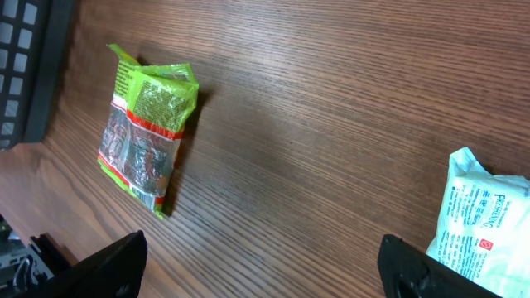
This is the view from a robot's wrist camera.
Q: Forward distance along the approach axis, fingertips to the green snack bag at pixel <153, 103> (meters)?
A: That'd be 0.203 meters.
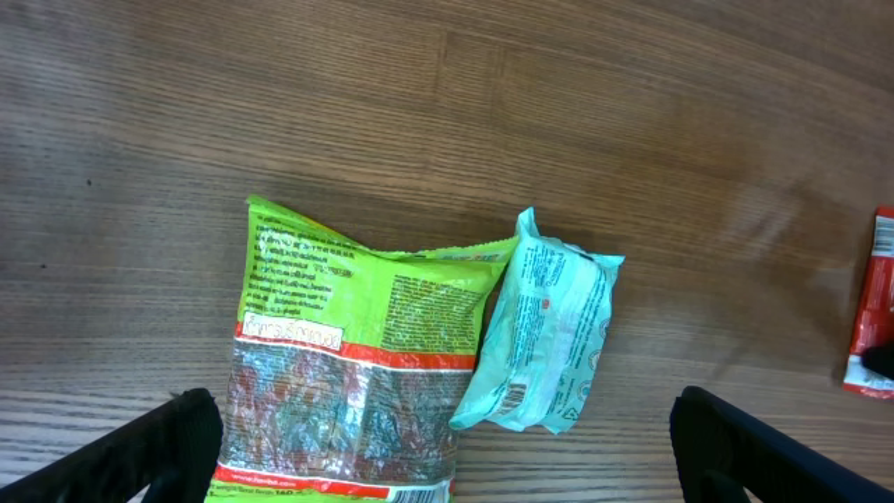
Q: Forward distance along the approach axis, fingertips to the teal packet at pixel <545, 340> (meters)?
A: That'd be 0.133 meters.
